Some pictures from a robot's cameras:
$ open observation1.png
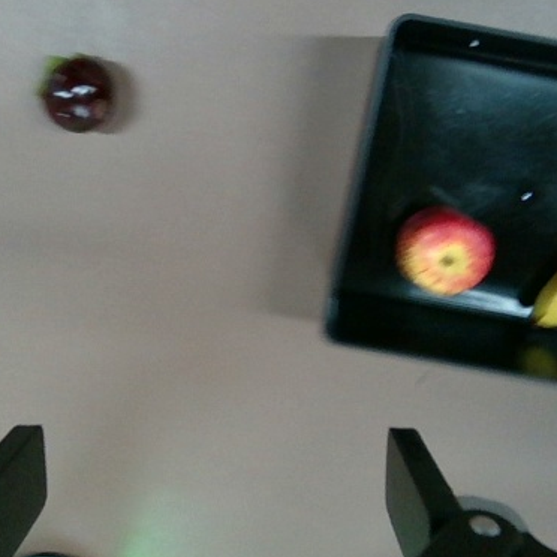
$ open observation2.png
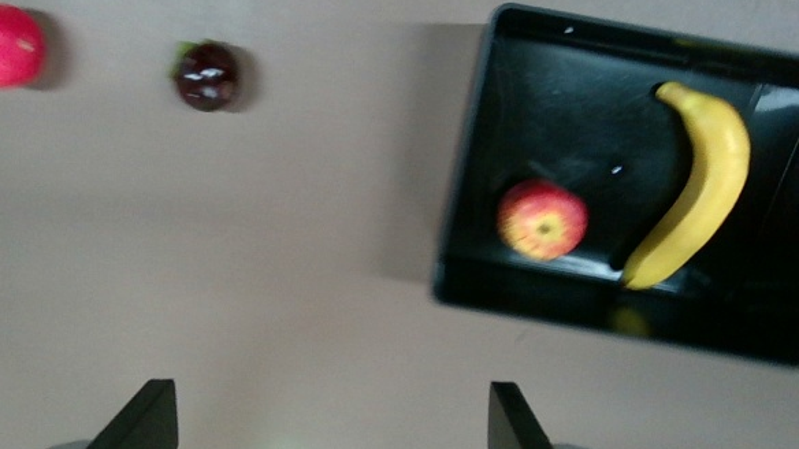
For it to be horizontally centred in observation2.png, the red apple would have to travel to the left.
